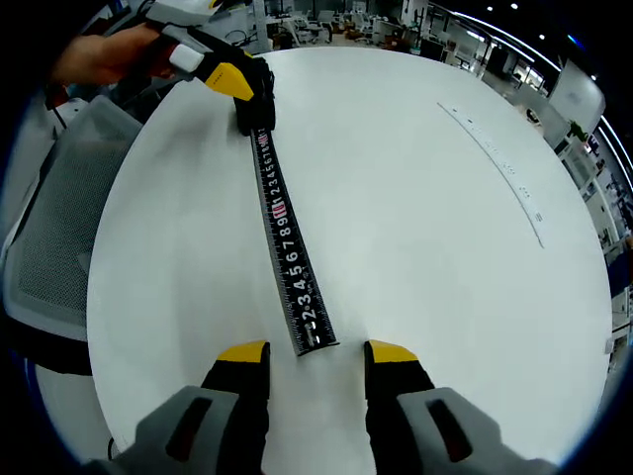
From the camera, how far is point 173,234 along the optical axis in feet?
0.528

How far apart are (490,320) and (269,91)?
309mm

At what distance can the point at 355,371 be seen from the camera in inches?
4.69

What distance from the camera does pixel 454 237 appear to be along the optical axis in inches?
6.31

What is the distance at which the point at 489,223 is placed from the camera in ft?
0.551

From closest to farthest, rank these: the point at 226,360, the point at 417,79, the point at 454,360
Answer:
1. the point at 226,360
2. the point at 454,360
3. the point at 417,79

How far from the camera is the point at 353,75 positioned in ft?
0.994

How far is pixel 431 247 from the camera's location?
156 millimetres

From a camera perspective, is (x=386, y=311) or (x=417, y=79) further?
(x=417, y=79)

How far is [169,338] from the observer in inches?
4.84

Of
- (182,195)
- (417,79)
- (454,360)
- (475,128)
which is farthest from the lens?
(417,79)

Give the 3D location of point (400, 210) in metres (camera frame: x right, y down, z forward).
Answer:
(0.069, -0.029, 0.170)

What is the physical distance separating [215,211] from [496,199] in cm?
30.7

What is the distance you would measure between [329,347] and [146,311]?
0.522ft

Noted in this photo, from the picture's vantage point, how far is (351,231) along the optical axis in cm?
16.2

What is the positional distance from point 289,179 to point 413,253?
125 millimetres

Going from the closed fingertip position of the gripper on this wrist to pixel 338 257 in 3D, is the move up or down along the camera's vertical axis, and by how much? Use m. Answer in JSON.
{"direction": "up", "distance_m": 0.052}

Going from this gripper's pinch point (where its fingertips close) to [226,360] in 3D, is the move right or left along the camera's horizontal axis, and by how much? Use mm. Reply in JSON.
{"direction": "left", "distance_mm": 50}

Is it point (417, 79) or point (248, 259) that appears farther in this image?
point (417, 79)

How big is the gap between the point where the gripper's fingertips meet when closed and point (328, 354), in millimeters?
11

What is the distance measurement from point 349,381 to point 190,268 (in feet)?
0.485

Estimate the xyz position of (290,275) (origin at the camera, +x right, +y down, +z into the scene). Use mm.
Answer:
(-19, 20, 133)

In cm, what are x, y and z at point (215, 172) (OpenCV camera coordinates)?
(-11.0, -7.5, 19.0)

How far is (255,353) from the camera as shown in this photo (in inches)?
3.67

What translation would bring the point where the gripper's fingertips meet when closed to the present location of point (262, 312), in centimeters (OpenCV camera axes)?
(-4.4, -1.5, 1.1)

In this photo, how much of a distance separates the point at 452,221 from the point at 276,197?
160 mm

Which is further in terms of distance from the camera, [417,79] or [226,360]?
[417,79]
